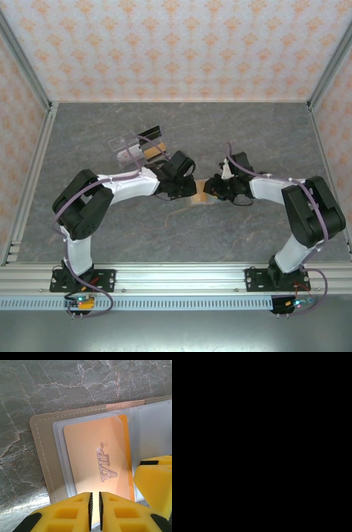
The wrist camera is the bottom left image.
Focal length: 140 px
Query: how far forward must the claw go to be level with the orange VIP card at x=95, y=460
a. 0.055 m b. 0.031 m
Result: b
